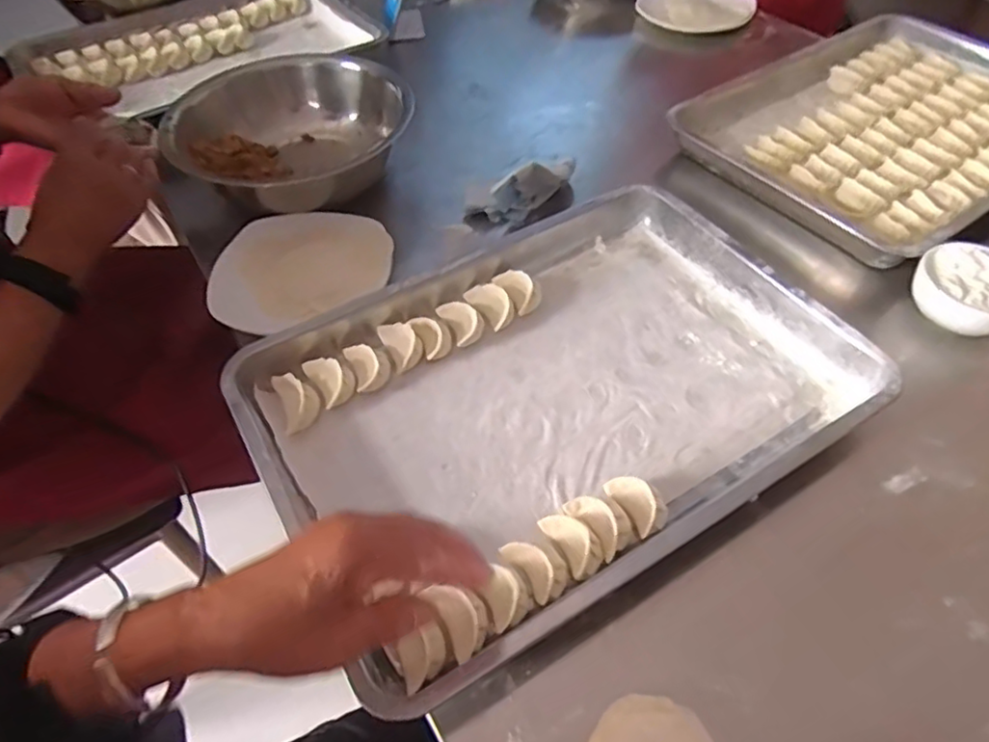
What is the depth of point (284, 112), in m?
0.727
